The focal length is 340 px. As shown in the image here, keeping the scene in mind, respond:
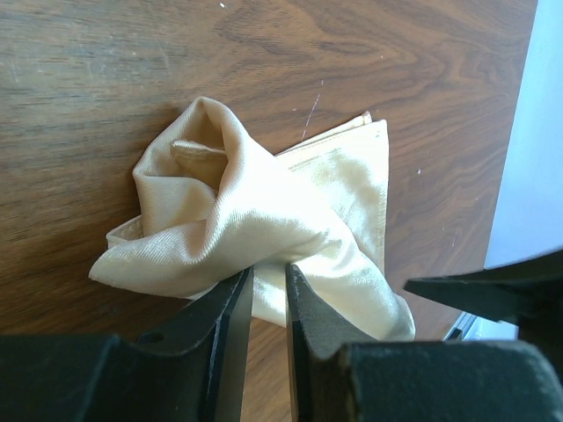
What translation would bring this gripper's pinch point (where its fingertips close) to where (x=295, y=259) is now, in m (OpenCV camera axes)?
(0.012, -0.004, 0.005)

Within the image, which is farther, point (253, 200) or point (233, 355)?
point (253, 200)

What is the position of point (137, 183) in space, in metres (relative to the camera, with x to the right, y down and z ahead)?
(-0.049, -0.010, 0.111)

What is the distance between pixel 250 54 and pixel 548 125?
0.616 m

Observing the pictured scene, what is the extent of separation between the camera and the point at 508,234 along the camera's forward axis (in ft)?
2.094

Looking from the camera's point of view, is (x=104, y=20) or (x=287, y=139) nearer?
(x=104, y=20)

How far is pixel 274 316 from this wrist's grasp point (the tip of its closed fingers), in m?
0.035

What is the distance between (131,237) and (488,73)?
0.425 meters

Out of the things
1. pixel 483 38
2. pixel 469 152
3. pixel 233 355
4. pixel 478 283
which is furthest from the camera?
pixel 469 152

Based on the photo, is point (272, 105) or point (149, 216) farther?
point (272, 105)

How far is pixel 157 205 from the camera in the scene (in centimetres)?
11.5

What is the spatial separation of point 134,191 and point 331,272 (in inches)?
3.80

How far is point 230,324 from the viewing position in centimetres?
8.2

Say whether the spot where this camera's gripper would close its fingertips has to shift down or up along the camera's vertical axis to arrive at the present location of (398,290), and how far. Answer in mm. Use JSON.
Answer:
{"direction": "down", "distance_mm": 48}

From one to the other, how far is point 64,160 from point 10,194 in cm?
1.6

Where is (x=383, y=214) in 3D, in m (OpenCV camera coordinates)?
(0.069, 0.000, 0.246)

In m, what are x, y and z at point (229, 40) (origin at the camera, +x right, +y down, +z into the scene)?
(-0.022, -0.066, 0.129)

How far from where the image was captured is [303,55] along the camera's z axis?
160 mm

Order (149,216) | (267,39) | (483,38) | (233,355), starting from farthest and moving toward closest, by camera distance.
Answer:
(483,38)
(267,39)
(149,216)
(233,355)

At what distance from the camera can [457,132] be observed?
0.349 meters

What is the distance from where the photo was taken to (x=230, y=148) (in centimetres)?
12.1

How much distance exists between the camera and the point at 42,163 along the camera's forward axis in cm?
9.4

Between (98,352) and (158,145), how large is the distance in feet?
0.304

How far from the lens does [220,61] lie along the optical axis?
128 millimetres

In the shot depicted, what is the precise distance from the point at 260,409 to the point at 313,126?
0.164 meters

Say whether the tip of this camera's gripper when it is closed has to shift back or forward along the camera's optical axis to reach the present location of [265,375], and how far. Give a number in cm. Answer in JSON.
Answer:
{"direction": "forward", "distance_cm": 4.6}

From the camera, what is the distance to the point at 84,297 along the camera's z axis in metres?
0.110
